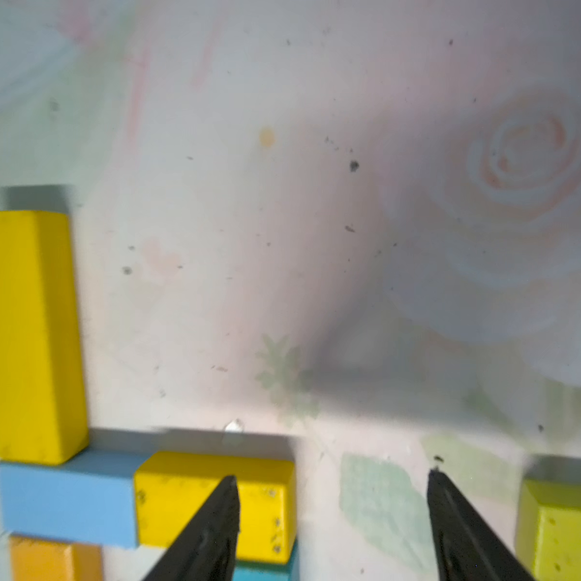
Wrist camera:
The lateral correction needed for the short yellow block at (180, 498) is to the left.
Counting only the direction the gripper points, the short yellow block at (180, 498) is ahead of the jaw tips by 1.4 cm.
